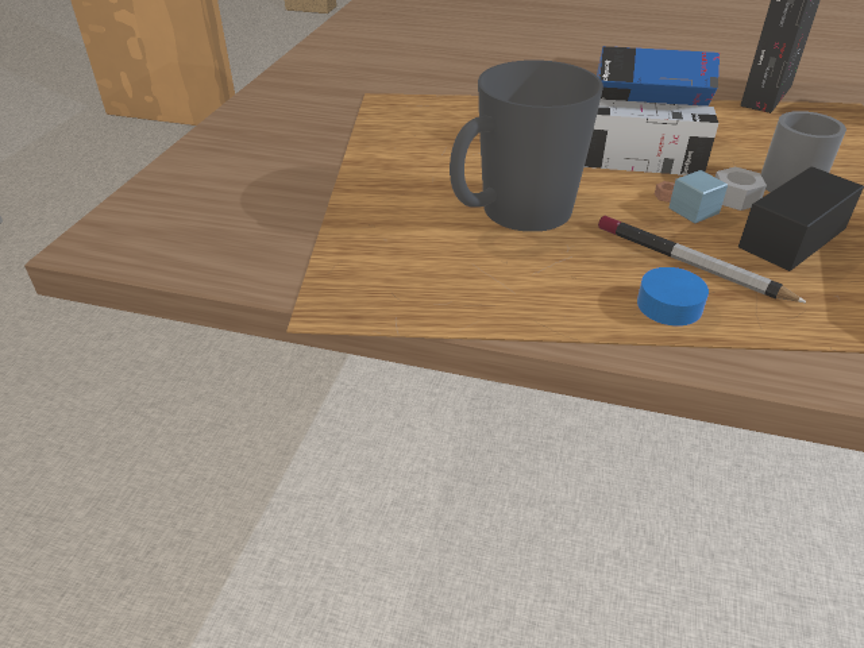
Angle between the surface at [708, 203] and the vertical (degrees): 1 deg
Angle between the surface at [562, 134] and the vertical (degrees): 5 deg
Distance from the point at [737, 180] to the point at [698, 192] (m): 0.065 m
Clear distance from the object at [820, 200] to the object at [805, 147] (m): 0.015 m
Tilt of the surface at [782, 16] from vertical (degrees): 0 deg
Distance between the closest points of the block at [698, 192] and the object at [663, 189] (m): 0.005 m
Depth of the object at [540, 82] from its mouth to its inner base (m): 0.093 m
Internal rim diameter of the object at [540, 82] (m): 0.078 m
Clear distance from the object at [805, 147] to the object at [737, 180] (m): 0.013 m
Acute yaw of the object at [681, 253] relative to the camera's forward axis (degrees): 49 deg
